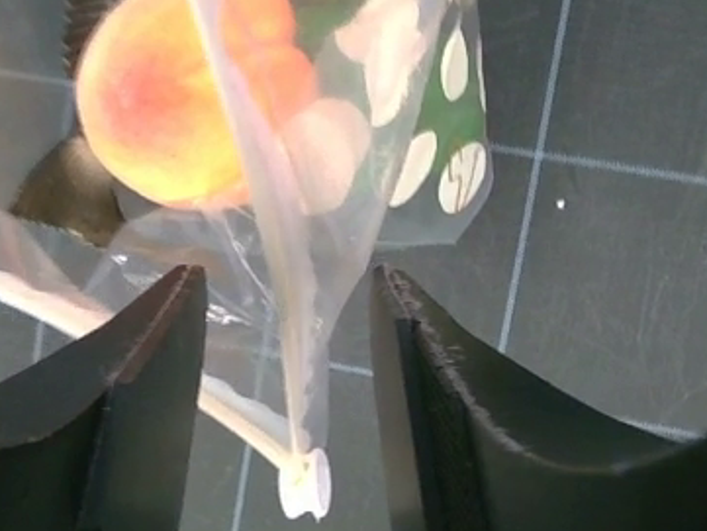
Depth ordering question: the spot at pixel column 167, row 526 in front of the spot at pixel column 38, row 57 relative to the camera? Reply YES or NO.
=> YES.
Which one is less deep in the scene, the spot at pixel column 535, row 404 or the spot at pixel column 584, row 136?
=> spot at pixel column 535, row 404
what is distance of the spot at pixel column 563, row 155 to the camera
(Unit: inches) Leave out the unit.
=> 13
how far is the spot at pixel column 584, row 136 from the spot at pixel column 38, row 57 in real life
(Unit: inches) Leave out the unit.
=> 10
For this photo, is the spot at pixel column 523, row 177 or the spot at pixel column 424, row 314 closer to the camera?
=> spot at pixel column 424, row 314
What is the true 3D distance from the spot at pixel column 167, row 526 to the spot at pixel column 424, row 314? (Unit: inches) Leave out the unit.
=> 2
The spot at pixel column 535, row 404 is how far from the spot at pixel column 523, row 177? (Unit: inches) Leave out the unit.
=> 10
